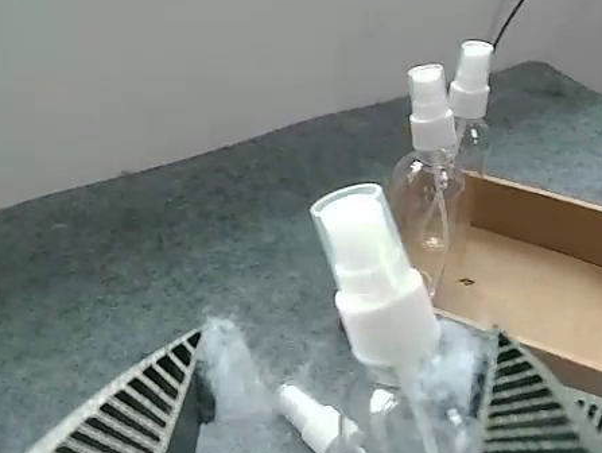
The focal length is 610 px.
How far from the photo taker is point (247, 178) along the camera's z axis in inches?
19.80

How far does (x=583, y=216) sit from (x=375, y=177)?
0.159 m

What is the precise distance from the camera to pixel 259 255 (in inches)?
16.71

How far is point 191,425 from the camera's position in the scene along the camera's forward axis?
4.45 inches

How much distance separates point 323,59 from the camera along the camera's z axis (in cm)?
55.8

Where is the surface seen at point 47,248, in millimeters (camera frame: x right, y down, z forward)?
(-179, 16, 418)

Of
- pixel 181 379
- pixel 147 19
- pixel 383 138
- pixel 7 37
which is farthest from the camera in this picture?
pixel 383 138

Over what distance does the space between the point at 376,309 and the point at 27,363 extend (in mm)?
266

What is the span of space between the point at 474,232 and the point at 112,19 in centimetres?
30.3

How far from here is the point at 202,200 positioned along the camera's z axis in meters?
0.473

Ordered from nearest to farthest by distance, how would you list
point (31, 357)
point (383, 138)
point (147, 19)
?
point (31, 357)
point (147, 19)
point (383, 138)

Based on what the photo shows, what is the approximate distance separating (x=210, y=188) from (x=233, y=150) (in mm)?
63

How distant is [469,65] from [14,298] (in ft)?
1.029

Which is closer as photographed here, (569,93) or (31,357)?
(31,357)

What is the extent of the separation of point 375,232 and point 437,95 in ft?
0.651

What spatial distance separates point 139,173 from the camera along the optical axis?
19.69 inches

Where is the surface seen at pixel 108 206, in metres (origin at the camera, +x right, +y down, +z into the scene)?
(-0.149, -0.015, 0.460)

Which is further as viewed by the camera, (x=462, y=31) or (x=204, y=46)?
(x=462, y=31)

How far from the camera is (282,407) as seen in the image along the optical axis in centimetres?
31.8

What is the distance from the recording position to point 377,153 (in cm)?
54.6

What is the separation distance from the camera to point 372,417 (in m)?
0.160

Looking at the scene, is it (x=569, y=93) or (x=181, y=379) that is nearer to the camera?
(x=181, y=379)

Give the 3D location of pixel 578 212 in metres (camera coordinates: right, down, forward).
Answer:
(0.184, -0.009, 0.424)
